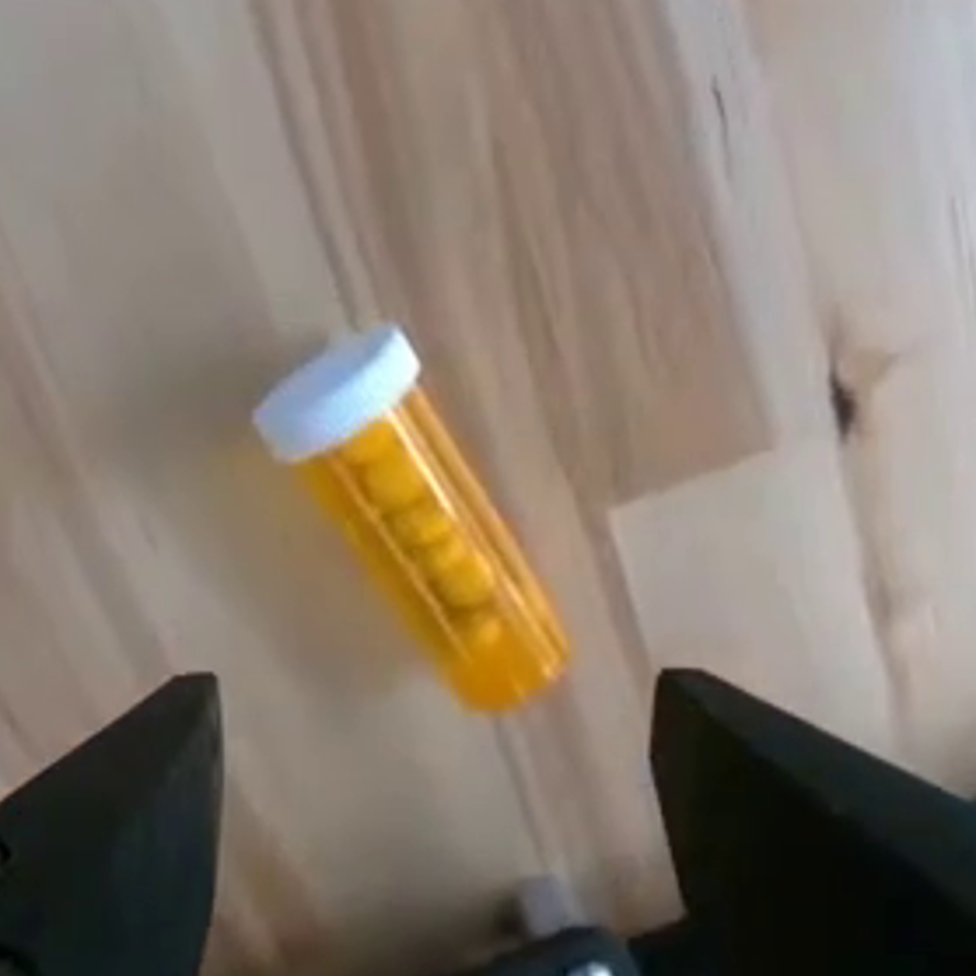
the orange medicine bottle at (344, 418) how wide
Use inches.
roughly 0.9 inches
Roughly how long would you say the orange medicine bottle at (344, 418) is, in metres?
roughly 0.068 metres
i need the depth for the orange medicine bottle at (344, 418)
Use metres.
roughly 0.170 metres
